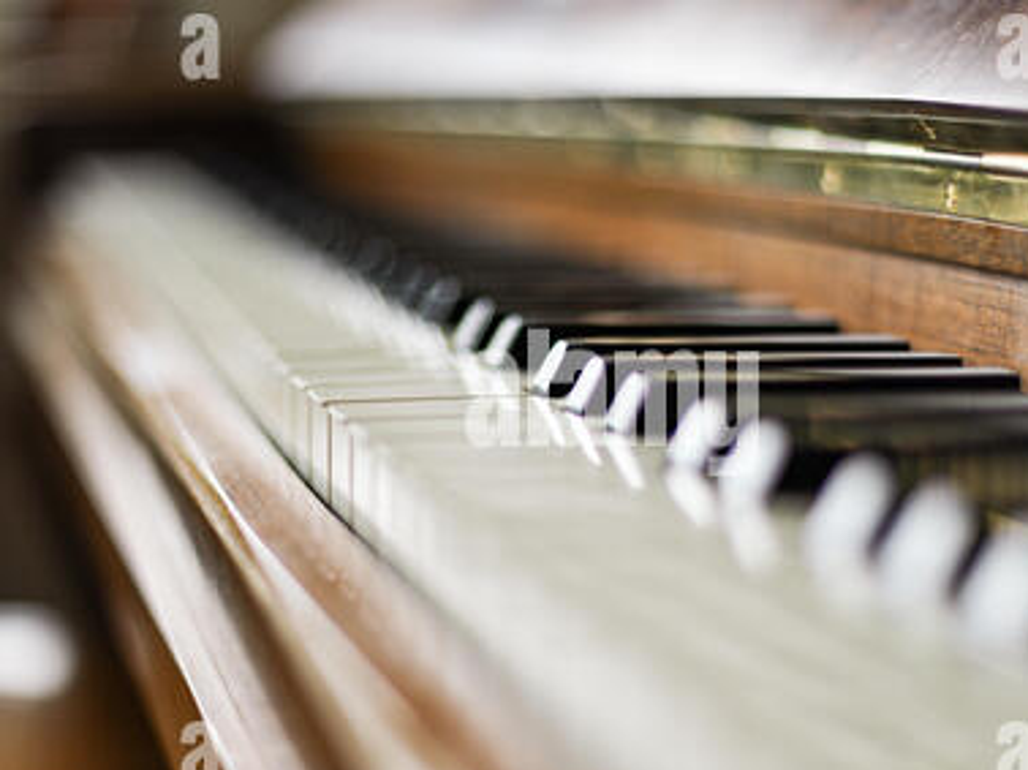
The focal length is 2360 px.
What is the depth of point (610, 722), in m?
0.296
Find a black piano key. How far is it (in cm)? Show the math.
Location: (711, 365)
Edges: (537, 371), (955, 360)
Apparent span = √((955 - 537)² + (371 - 360)²) = 418 px
Physical span ≈ 8.5 cm
Depth = focal length × physical span / apparent span = 2360 × 8.5 / 418 = 48.0 cm
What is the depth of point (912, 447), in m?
0.378
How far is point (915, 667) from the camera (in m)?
0.305
